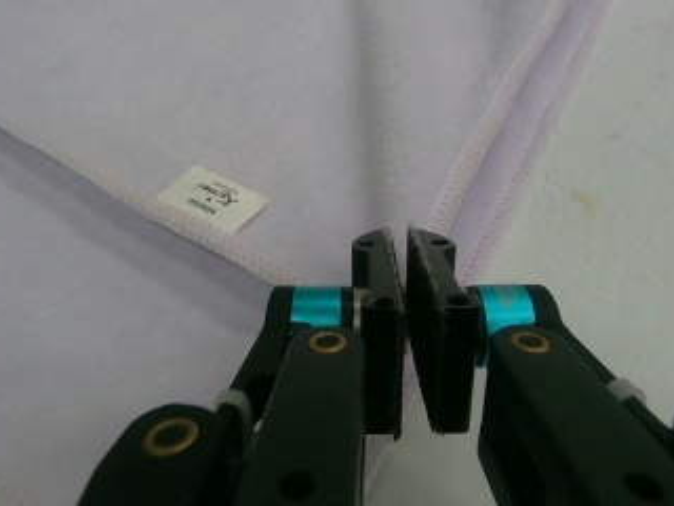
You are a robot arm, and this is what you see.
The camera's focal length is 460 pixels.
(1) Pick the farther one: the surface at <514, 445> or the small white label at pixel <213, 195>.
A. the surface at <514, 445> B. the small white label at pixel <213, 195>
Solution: B. the small white label at pixel <213, 195>
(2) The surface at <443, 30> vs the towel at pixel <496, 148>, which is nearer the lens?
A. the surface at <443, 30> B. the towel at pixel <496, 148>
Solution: B. the towel at pixel <496, 148>
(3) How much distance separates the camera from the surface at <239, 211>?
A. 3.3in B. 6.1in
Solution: B. 6.1in
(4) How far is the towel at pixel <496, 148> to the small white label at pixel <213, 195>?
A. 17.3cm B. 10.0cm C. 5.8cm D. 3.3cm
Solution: B. 10.0cm
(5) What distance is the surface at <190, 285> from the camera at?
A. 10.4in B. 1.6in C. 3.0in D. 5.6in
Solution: D. 5.6in
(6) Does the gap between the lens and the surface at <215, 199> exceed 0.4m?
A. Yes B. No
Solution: B. No
